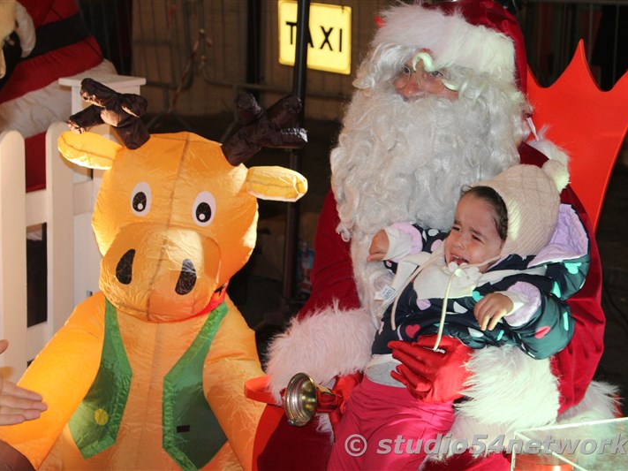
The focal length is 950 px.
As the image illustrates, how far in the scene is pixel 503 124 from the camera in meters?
2.23

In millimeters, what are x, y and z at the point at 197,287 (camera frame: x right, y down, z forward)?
(-292, 131, 2386)

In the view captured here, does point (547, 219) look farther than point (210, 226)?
No

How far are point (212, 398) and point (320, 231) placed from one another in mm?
525

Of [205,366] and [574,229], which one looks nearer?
[574,229]

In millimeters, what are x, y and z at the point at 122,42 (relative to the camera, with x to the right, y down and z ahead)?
(-1259, -1265, 6264)

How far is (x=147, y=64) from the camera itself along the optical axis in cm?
740

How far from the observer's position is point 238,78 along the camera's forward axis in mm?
7022

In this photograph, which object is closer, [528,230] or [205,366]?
[528,230]

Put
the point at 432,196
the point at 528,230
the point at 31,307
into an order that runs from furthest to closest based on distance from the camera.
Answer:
the point at 31,307
the point at 432,196
the point at 528,230

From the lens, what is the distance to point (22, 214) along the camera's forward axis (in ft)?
9.77

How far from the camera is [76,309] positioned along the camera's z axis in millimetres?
2611

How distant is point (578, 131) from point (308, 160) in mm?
4043

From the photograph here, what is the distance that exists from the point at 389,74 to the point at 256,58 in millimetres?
3834

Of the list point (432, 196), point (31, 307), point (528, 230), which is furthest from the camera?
point (31, 307)

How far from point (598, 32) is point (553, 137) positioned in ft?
11.6

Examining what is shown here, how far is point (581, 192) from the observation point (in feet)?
7.94

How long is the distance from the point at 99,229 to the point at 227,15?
4.45 meters

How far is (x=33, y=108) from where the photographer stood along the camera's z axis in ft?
12.7

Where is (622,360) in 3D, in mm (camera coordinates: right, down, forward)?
(1280, 517, 3938)

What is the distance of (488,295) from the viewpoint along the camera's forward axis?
1.85m

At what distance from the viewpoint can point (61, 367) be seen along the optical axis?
2480 mm

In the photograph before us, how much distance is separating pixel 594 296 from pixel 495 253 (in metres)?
0.31
